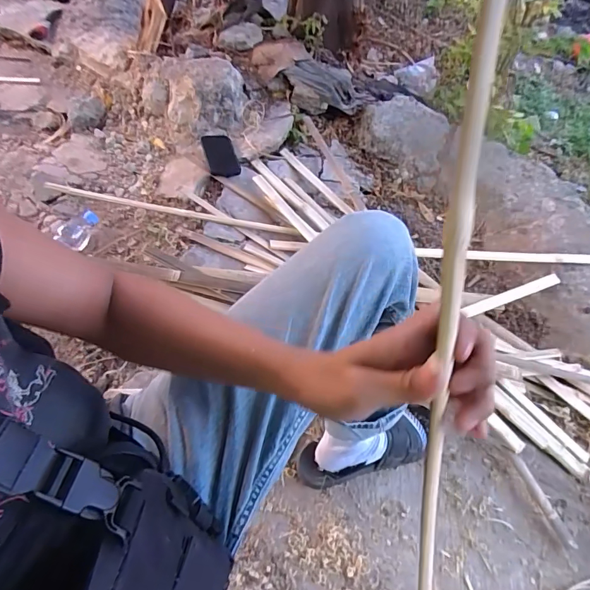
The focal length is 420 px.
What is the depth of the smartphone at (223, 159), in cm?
109.8
